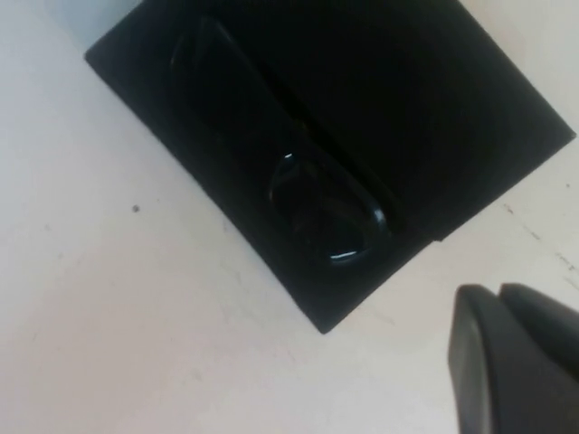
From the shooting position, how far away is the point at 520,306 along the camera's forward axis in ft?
0.35

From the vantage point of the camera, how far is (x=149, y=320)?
286 millimetres

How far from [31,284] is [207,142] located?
0.12m

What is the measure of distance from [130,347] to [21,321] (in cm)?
6.0

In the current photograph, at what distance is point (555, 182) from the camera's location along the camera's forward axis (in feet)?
0.93

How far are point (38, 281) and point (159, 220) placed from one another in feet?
0.24

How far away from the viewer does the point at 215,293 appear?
285 millimetres

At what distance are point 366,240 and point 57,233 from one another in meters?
0.16

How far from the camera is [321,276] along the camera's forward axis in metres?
0.27

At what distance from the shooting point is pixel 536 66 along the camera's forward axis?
287mm

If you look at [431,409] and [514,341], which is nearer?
[514,341]

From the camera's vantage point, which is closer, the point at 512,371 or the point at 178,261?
the point at 512,371

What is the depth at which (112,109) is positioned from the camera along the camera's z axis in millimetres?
292

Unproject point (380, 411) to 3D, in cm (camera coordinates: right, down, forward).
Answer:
(4.7, 9.4, 28.3)

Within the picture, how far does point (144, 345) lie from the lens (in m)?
0.29

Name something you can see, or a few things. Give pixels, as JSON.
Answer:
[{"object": "case", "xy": [434, 118]}, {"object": "glasses", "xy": [312, 200]}]

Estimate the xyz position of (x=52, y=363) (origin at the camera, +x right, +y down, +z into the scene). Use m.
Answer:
(-0.124, 0.071, 0.290)

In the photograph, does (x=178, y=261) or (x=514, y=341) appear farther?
(x=178, y=261)
